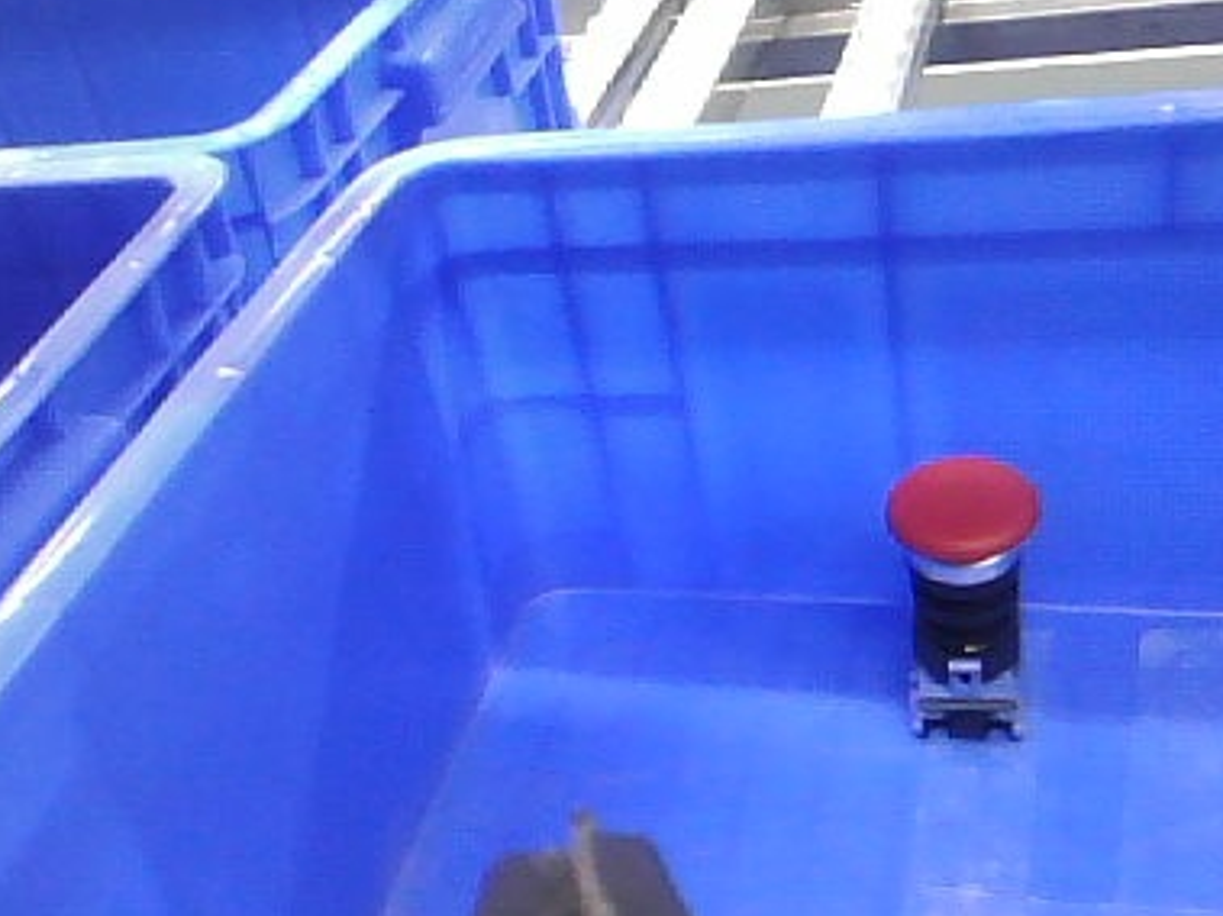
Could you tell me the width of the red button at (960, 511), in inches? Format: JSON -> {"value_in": 1.5}
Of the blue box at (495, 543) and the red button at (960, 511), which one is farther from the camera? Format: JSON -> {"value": "blue box"}
